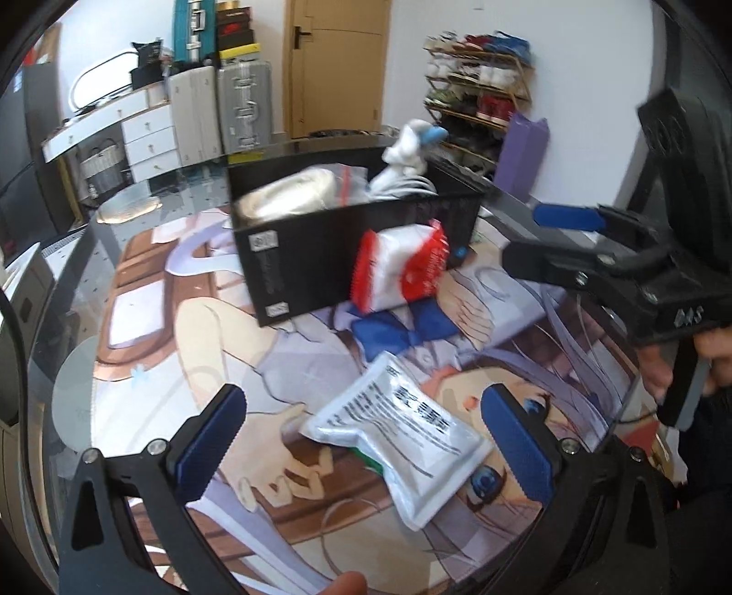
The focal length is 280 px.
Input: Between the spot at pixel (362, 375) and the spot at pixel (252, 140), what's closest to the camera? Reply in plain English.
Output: The spot at pixel (362, 375), it seems.
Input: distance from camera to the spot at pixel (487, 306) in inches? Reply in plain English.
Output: Around 8.2 inches.
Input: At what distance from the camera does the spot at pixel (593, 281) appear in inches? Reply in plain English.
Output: Roughly 3.3 inches from the viewpoint.
